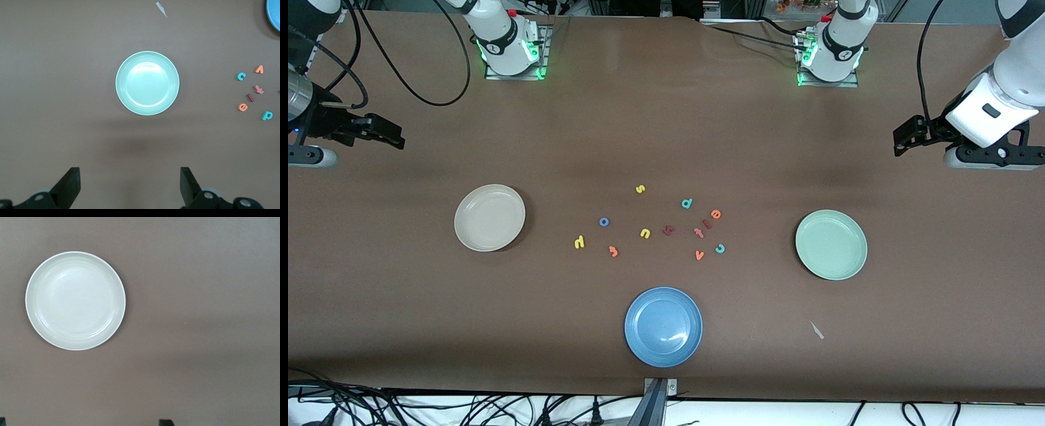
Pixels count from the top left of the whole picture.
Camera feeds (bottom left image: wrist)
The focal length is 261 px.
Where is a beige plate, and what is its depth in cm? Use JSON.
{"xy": [74, 300], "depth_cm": 53.5}
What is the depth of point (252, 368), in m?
0.579
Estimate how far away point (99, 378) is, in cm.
58.1
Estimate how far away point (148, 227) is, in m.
0.505
